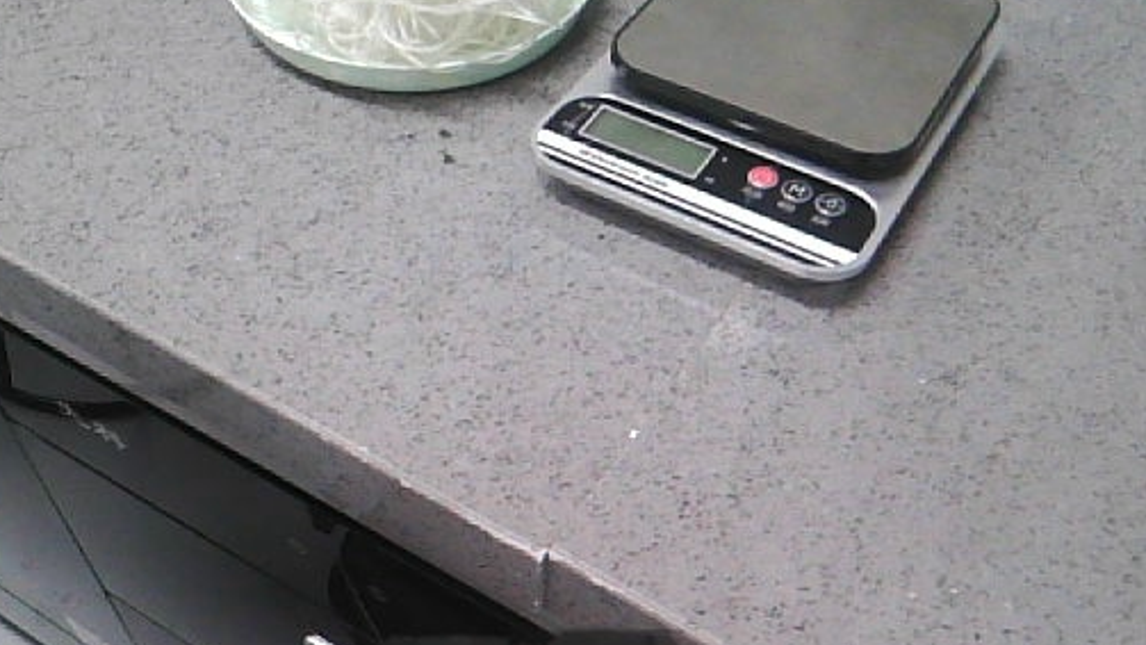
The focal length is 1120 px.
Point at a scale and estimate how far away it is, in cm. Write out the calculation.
Position in the image: (773, 105)
Endpoints: (625, 23), (935, 152)
Span in pixels = √((935 - 625)² + (152 - 23)²) = 336 px
Actual span ≈ 14.1 cm
Distance from the camera = focal length × actual span / span in pixels = 1120 × 14.1 / 336 = 47.0 cm
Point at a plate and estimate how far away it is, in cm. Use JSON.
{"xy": [267, 19], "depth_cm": 52.2}
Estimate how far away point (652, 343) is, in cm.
42.7
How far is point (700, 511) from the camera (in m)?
0.381
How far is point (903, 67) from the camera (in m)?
0.475
